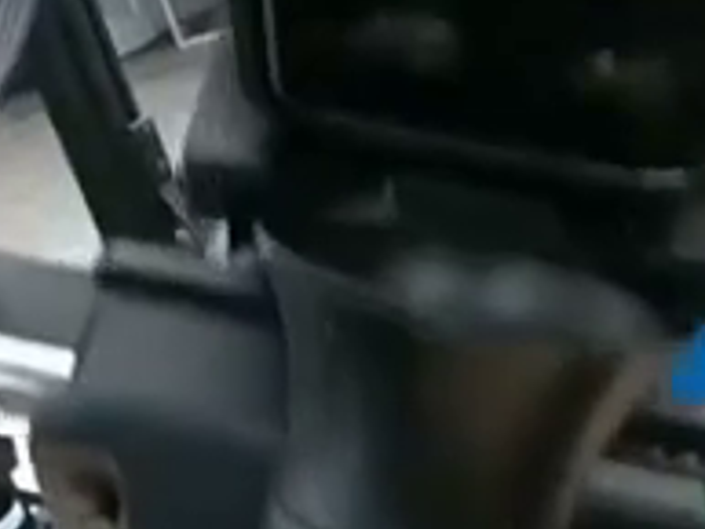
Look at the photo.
(1) Camera distance of point (283, 414)? Tell me briefly.
Solution: 11.1 cm or so.
(2) Say the depth of point (385, 388). Tell me briefly.
Solution: Estimated at 9.7 cm.
(3) Could you estimate how far point (334, 231) is from the camera? Tell me briefly.
Solution: Estimated at 10.0 cm.
(4) How much distance lies between point (385, 388) and point (334, 231), point to point? Answer in a sentence.
Solution: That's roughly 1.4 cm.
